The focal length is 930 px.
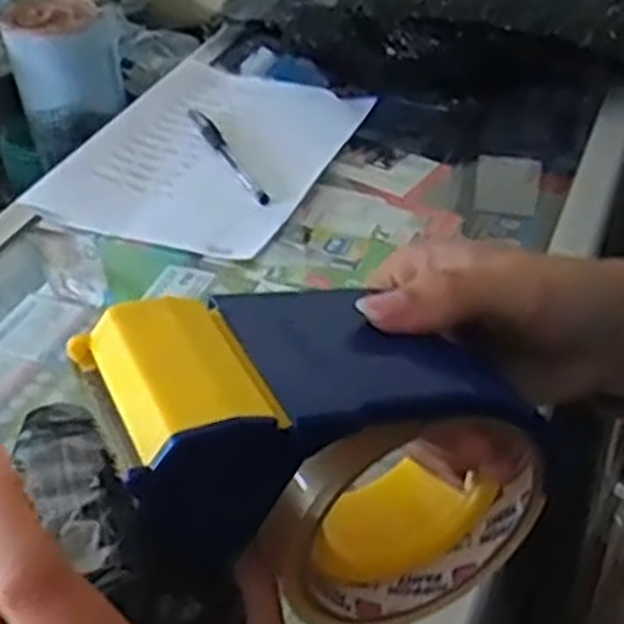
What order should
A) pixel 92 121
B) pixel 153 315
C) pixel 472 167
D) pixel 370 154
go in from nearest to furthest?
pixel 153 315
pixel 370 154
pixel 472 167
pixel 92 121

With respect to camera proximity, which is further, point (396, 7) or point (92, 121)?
point (92, 121)

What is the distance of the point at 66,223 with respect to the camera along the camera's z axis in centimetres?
64.0

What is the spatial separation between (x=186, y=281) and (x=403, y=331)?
366mm

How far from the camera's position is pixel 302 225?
638 millimetres

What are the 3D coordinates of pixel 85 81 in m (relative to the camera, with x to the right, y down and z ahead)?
(-0.267, -0.272, 1.127)

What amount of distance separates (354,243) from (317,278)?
49 mm

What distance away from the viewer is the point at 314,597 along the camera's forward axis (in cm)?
27.0

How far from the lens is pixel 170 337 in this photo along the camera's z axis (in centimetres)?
23.4

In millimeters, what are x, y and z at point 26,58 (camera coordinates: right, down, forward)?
(-324, -288, 1090)

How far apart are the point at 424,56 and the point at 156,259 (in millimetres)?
311

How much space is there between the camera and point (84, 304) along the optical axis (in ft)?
2.226

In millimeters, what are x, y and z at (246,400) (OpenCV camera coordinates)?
(-15, 21, 217)

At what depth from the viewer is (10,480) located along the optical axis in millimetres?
198

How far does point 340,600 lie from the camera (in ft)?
0.932

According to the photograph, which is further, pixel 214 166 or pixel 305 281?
pixel 214 166

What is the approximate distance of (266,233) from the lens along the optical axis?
2.044 ft

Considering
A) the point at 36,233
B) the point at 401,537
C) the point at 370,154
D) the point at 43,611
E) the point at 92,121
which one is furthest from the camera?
the point at 92,121

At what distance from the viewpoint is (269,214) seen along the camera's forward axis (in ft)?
2.109

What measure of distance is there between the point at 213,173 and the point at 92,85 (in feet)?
1.728

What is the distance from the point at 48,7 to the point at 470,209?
58.0cm

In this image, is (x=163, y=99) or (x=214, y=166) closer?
(x=214, y=166)

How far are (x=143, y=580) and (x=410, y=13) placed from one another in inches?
25.16
